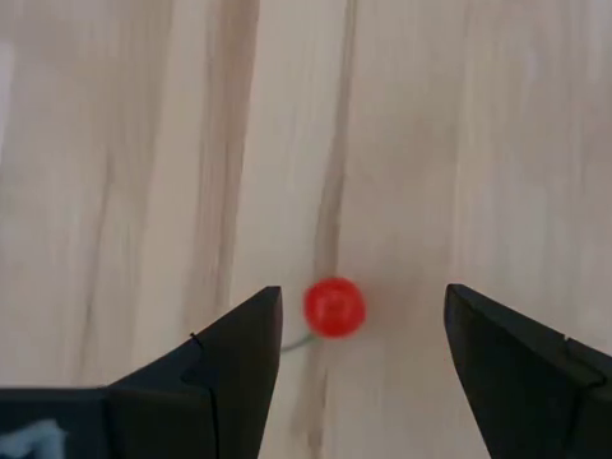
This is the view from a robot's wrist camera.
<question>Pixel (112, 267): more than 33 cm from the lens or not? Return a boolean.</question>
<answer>false</answer>
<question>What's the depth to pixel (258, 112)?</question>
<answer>19.4 cm</answer>
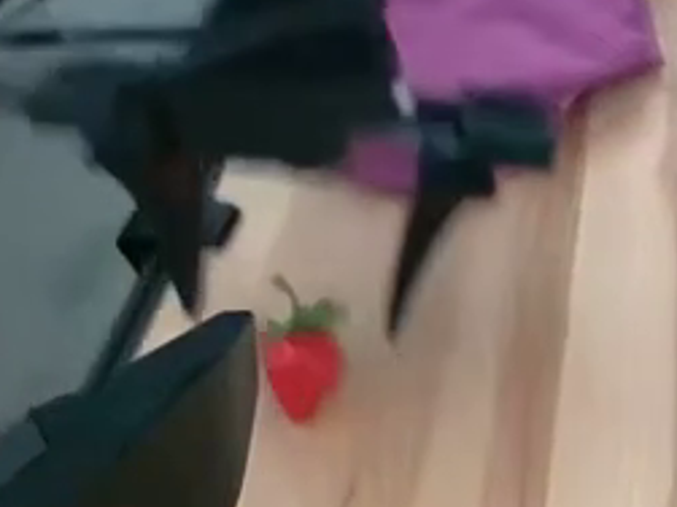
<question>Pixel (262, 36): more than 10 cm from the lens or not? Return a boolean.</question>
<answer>true</answer>
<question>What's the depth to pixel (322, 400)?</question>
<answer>35.3 cm</answer>
